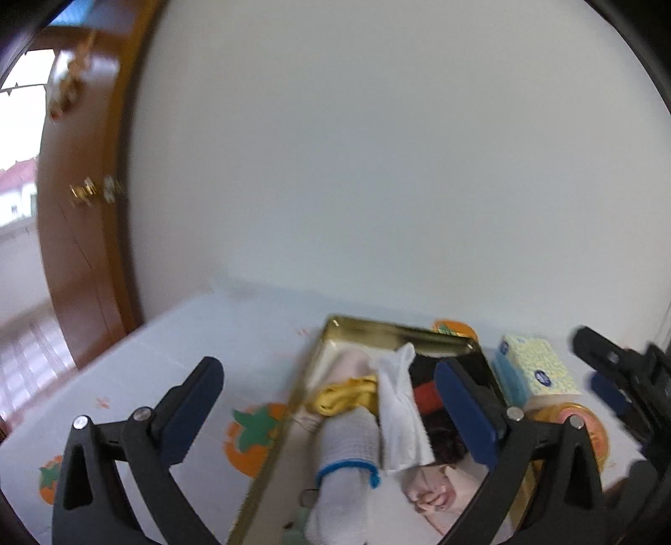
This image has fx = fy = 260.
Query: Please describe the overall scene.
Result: A tray holding assorted cloth items rests on a table with a white covering decorated with orange and green designs. Dark gripper fingers extend into the foreground. A plain pale wall stands behind the table, and a brown door is open on the left.
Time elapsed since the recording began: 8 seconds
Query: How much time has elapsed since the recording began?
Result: 8 seconds.
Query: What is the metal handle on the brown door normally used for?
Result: Opening and closing the door.
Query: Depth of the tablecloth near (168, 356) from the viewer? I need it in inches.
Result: About 10.7 in
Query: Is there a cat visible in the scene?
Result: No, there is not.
